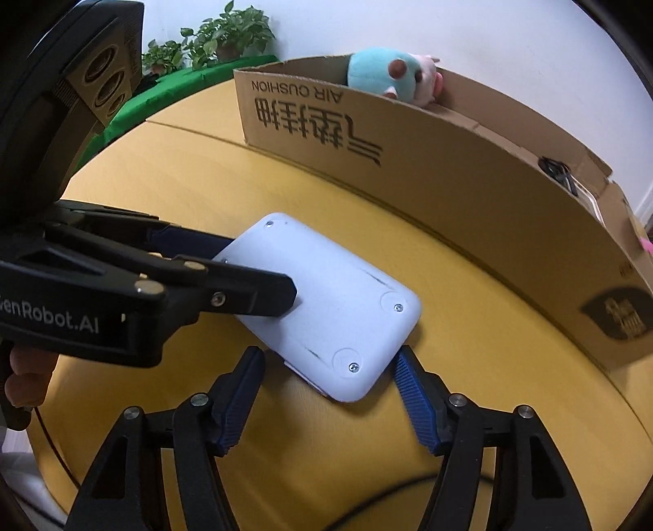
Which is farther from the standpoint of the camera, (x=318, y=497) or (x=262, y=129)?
(x=262, y=129)

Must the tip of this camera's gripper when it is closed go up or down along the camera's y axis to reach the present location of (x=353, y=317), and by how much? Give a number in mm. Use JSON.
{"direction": "up", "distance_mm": 22}

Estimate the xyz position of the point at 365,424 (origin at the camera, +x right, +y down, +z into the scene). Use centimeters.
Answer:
(1.8, 6.6, 10.4)

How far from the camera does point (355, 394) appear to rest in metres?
0.094

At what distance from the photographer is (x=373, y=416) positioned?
10.6cm

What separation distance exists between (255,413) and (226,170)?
0.211 metres

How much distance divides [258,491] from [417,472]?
0.251ft

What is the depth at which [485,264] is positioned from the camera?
148 mm

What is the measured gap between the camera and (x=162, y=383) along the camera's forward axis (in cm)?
11.0

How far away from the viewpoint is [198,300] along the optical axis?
0.068 m

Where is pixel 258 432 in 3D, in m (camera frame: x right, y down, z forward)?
(-0.033, 0.071, 0.101)

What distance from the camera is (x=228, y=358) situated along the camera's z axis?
0.396 ft

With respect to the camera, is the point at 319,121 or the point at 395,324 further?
the point at 319,121

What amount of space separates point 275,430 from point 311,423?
0.058 ft

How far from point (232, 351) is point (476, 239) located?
160 millimetres

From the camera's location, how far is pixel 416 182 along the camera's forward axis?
0.142 meters

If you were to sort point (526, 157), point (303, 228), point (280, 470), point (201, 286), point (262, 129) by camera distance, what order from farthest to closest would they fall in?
1. point (526, 157)
2. point (262, 129)
3. point (303, 228)
4. point (280, 470)
5. point (201, 286)

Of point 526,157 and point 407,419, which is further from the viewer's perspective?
point 526,157

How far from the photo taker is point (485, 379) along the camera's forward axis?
0.113 m

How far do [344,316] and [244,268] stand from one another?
0.152 feet

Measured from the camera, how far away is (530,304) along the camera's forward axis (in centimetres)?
13.6

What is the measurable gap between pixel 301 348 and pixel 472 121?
436 millimetres

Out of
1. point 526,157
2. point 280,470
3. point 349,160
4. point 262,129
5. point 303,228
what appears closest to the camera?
point 280,470

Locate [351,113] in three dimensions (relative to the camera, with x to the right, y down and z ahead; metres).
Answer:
(0.015, -0.107, 0.131)

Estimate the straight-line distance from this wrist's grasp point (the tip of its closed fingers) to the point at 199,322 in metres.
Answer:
0.076

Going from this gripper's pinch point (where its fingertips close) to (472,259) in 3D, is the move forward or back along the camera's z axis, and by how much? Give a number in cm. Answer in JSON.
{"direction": "forward", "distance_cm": 2.4}

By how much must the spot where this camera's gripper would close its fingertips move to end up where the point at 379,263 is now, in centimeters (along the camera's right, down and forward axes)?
(3.1, -4.9, 2.4)
